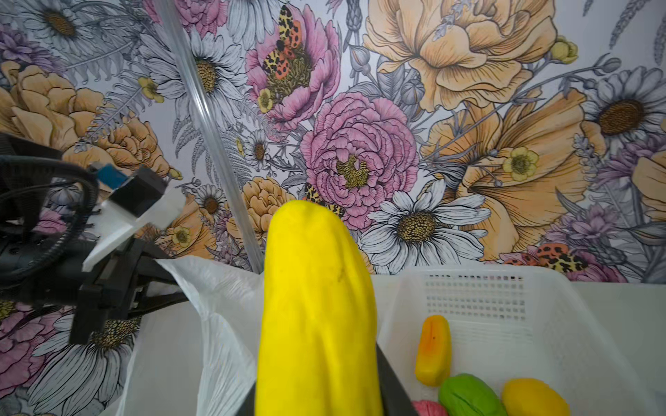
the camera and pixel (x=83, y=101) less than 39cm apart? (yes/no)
no

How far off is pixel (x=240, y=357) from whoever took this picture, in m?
That's 0.21m.

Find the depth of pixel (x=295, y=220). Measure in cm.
9cm from the camera.

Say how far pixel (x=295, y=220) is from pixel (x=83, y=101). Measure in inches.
Close to 31in.

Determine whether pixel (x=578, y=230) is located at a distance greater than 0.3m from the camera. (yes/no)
yes

